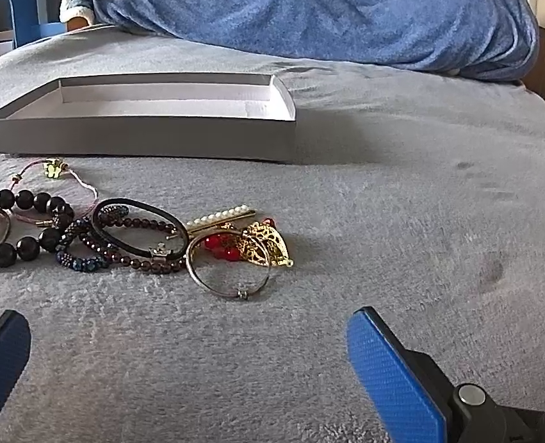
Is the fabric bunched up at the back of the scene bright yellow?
No, it's blue.
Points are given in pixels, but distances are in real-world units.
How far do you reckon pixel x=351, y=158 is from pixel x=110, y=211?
approx. 8.9 inches
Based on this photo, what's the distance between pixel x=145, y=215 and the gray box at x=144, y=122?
approx. 3.8 inches
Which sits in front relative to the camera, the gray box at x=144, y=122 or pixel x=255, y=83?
the gray box at x=144, y=122
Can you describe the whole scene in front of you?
You are facing a soft gray surface with a loose group of jewelry on it, including dark beaded bracelets, a metal bangle, red beads and gold-colored pieces. Behind the jewelry is a shallow open gray box with a pale interior, and a blue fabric is bunched up at the back. Your blue gripper tips are visible at the bottom of the view.
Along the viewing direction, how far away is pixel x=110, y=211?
approx. 9.0 inches
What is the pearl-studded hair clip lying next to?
It is lying next to the pile of bracelets, by the red beads and gold filigree piece.
